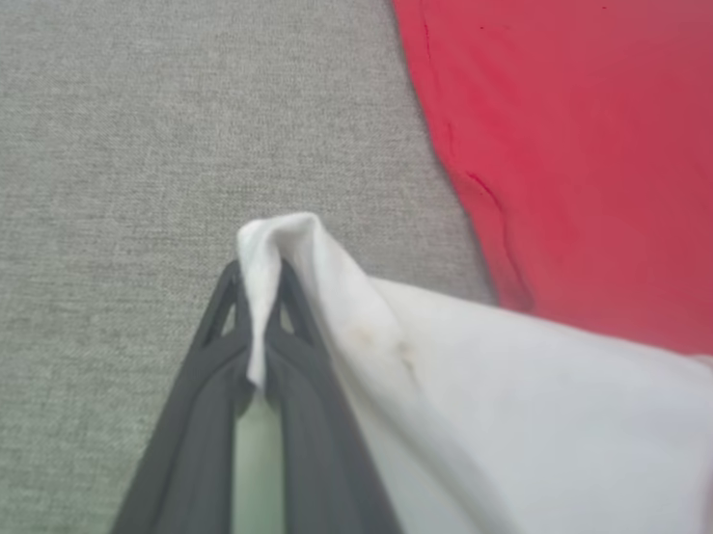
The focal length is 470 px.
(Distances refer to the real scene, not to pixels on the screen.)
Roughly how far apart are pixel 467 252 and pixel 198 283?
76mm

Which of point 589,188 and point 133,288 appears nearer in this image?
point 133,288

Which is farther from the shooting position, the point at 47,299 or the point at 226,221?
the point at 226,221

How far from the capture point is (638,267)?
0.487ft

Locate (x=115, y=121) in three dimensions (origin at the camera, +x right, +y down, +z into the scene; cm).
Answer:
(-8.1, -4.9, 14.5)

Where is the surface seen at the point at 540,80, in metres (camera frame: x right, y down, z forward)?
(0.072, -0.075, 0.197)

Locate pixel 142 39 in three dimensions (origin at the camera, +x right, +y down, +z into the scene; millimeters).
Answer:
(-86, -93, 176)

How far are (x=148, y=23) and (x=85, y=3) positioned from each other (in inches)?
1.45

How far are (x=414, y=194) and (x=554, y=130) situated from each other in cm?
6.6

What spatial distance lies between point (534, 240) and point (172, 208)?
0.10m

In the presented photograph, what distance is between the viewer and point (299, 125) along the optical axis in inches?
6.25

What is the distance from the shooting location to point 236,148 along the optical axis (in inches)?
5.80

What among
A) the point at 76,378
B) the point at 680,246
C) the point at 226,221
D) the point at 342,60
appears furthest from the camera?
the point at 342,60

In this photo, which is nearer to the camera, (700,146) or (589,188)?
(589,188)

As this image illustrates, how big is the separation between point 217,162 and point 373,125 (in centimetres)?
5.6

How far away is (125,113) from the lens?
148 millimetres

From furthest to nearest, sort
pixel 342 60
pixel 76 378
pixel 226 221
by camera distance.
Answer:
pixel 342 60 → pixel 226 221 → pixel 76 378

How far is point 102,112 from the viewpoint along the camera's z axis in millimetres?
147

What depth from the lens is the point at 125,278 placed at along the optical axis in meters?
0.12

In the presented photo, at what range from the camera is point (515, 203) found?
151 millimetres

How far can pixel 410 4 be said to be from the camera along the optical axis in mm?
211

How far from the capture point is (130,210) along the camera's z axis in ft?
0.42

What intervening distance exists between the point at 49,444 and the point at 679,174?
206 millimetres
